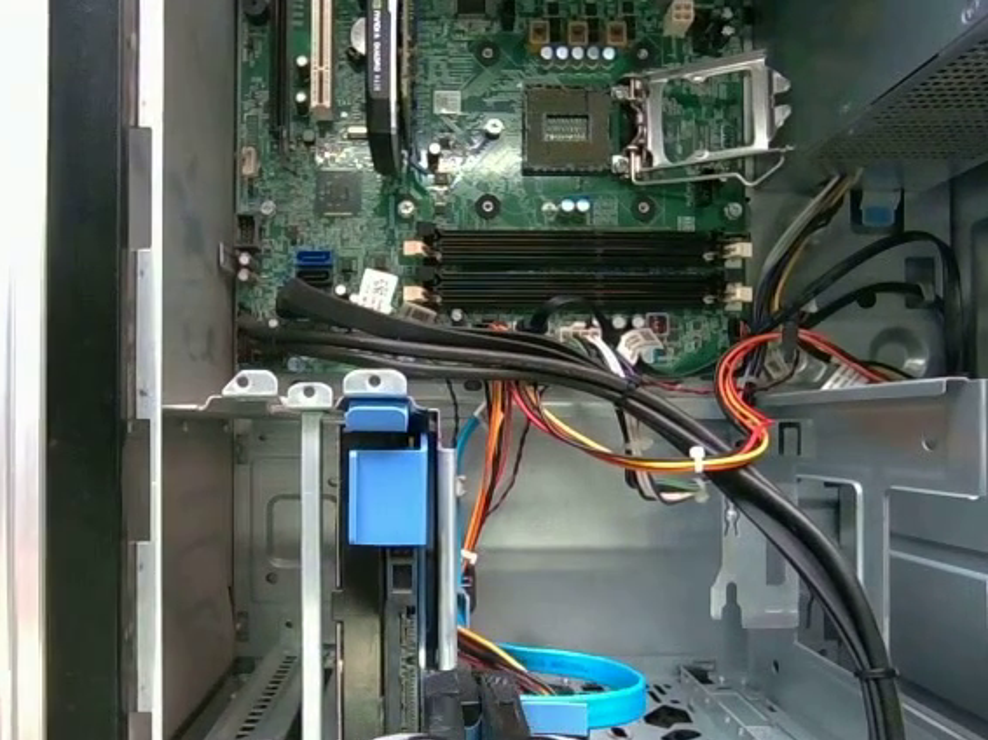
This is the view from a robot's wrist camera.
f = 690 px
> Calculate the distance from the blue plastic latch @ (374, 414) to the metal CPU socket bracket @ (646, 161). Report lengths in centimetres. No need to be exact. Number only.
22
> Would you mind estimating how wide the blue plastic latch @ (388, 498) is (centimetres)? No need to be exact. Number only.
2
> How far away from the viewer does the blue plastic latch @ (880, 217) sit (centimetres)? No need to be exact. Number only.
34
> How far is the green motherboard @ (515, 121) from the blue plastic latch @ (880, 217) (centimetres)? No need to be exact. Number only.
19
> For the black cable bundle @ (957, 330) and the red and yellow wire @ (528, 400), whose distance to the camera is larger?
black cable bundle
